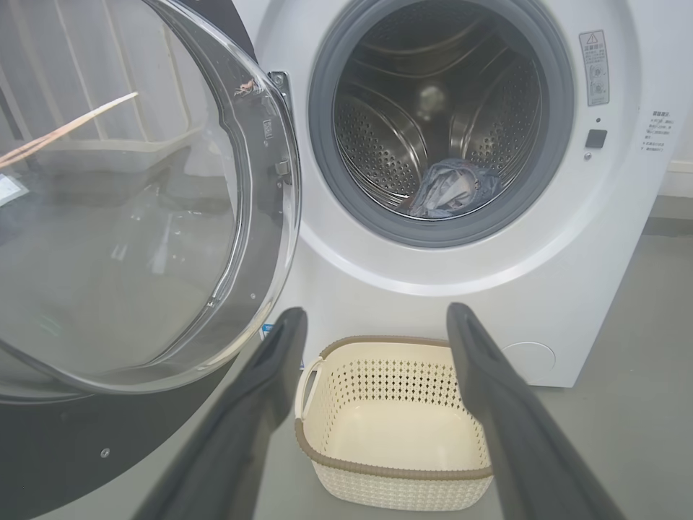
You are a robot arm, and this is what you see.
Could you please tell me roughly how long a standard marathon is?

About 42.2 kilometres.

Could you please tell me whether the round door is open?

Yes, the round door is open.

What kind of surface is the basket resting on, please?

It is resting on a smooth grey floor.

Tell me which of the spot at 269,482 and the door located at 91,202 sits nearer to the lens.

The door located at 91,202 is nearer the lens.

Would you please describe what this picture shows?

A white front-loading washing machine stands with its door open and some fabric in its drum, while an empty cream basket sits in front of it between two dark gripper fingers.

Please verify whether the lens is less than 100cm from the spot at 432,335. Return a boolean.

true

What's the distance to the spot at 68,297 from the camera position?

I'd estimate 23.6cm.

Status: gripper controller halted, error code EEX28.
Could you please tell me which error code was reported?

The reported error code is EEX28.

